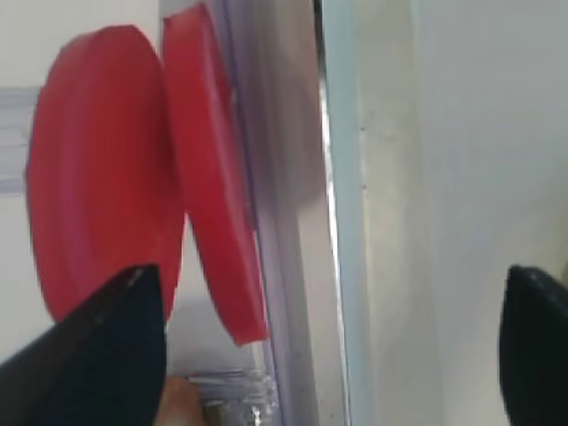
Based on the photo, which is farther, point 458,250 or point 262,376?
point 262,376

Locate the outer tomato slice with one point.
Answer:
(101,183)

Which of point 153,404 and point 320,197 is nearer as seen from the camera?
point 153,404

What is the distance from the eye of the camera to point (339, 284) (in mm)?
235

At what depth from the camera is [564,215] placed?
21.4cm

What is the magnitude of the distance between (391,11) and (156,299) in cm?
11.4

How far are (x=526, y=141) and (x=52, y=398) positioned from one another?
0.164m

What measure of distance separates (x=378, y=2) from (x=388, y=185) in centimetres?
6.0

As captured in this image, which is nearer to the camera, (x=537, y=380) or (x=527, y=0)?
(x=537, y=380)

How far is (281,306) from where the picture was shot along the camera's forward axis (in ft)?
0.795

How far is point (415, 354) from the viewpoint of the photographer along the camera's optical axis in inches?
9.77

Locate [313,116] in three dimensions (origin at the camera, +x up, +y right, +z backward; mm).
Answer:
(30, 9, -207)

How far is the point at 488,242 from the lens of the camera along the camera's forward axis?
8.76 inches

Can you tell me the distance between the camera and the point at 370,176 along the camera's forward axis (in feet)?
0.705

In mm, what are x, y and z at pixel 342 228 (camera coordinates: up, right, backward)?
(-5, 19, -225)

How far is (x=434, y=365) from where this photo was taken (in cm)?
25.0

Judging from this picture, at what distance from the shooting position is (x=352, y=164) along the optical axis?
0.213 meters

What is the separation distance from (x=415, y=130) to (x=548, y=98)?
41mm
